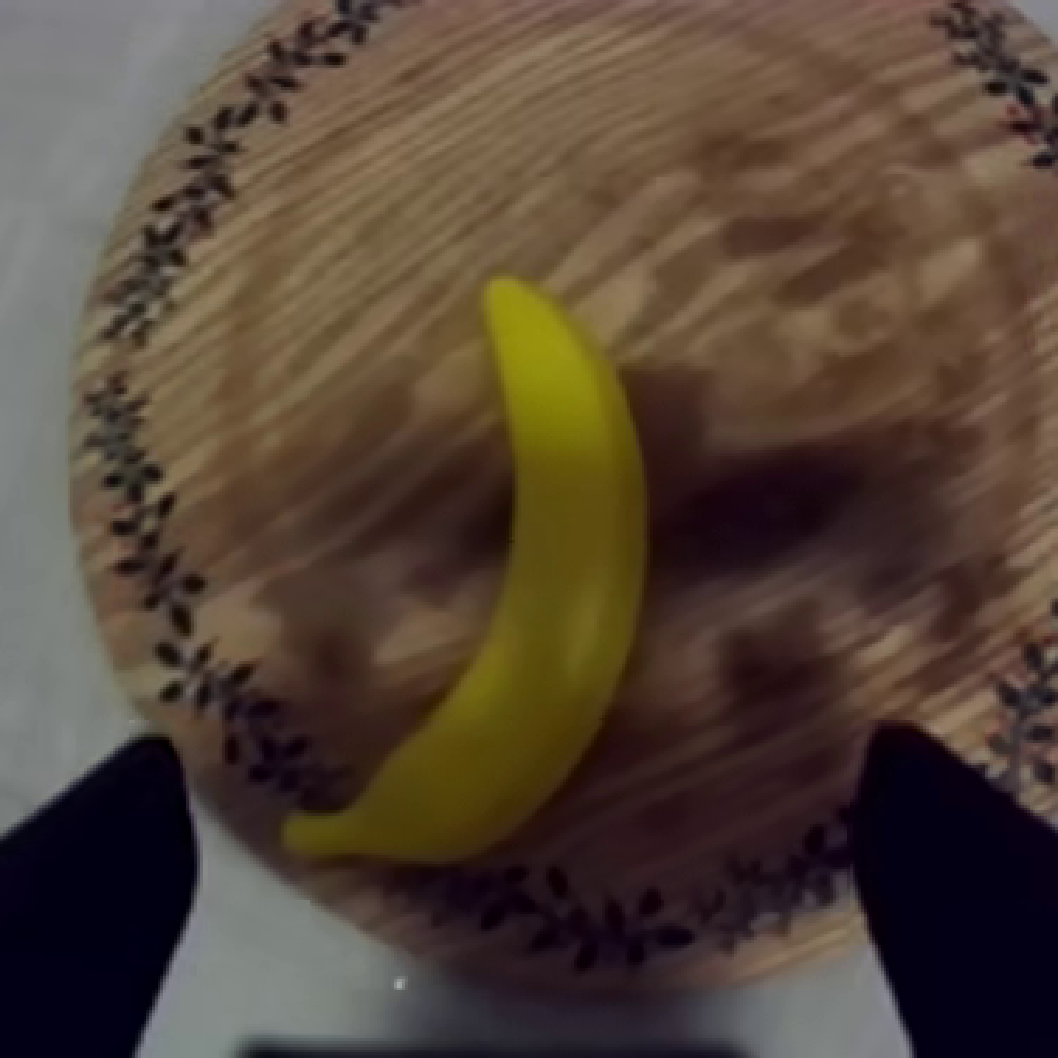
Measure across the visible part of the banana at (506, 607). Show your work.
Physical span ≈ 12.1 cm
Edges: (412, 861), (601, 355)
Span in the image = sqrt((601 - 412)^2 + (861 - 355)^2) = 540 px
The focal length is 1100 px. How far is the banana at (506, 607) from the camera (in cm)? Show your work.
Depth = focal length * physical span / span in the image = 1100 * 12.1 / 540 = 24.6 cm
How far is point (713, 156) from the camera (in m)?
0.276
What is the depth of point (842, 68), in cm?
27.3
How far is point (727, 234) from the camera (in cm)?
27.3
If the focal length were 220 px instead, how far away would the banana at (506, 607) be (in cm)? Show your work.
Depth = focal length * physical span / span in the image = 220 * 12.1 / 540 = 4.9 cm
